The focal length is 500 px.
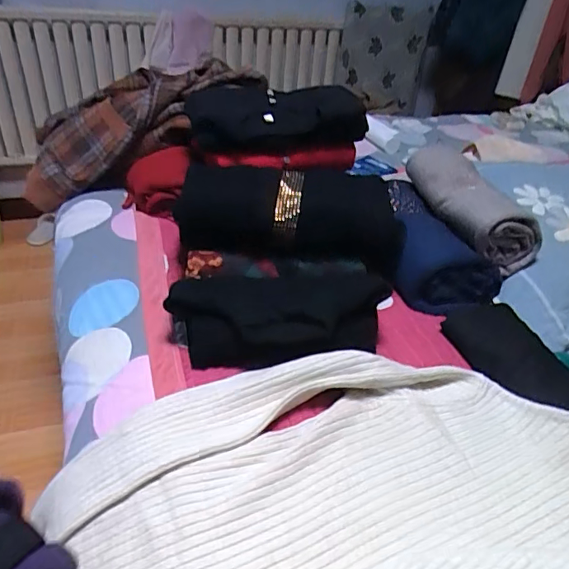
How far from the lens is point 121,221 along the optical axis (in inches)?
32.68

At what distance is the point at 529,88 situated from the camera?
175.4 cm

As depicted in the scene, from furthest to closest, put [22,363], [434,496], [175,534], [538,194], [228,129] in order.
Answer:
[22,363] → [538,194] → [228,129] → [434,496] → [175,534]

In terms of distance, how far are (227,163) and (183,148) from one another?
122mm

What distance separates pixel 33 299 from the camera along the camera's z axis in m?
1.696

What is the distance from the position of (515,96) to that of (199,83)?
137.0 centimetres

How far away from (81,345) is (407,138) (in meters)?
0.888

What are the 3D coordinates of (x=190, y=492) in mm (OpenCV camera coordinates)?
(-87, 192, 465)

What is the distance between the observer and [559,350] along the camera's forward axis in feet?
2.211

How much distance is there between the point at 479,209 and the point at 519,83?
1.288 metres

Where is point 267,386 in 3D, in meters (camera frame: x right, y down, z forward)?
(-0.019, 0.112, 0.553)

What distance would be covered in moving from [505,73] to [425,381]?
1.545 m

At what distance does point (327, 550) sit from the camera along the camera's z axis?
0.440 meters

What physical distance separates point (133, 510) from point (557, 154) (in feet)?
3.681

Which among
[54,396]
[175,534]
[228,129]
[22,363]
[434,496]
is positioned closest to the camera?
[175,534]

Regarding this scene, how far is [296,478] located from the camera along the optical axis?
1.580 ft

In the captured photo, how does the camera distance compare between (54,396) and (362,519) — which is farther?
(54,396)

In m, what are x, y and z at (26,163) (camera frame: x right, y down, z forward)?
(-0.943, -0.442, 1.846)

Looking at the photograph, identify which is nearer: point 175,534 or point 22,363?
point 175,534

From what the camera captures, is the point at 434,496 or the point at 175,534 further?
the point at 434,496

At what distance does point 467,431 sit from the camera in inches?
21.34

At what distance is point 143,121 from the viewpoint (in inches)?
34.20

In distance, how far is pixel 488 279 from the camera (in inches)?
28.74
